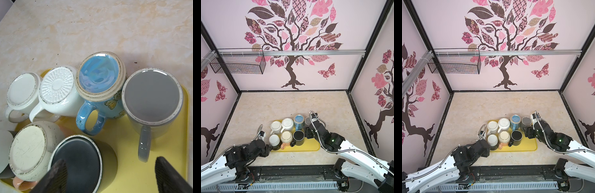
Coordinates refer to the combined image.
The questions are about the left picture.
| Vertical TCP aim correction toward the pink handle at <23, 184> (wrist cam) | Down |
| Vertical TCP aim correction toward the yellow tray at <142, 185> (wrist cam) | Down |
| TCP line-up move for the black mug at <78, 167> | Left by 0.04 m / down by 0.08 m |
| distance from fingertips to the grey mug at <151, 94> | 0.10 m |
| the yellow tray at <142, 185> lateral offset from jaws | Right by 0.06 m |
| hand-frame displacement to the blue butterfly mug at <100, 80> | Left by 0.01 m / up by 0.01 m / forward by 0.12 m |
